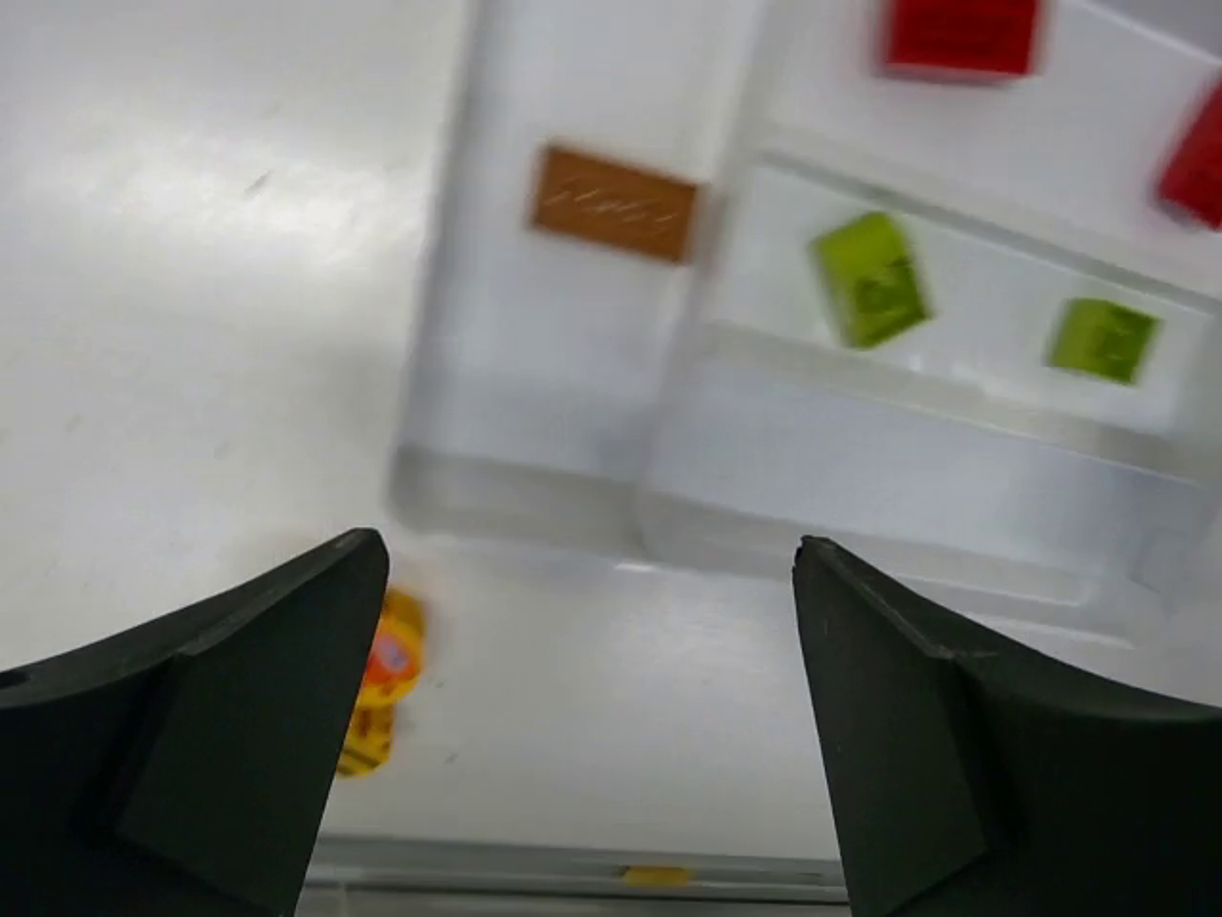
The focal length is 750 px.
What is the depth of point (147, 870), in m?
0.077
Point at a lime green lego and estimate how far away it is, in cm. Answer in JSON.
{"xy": [867, 266], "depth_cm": 29.4}
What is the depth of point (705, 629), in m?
0.352
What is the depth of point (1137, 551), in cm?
37.4
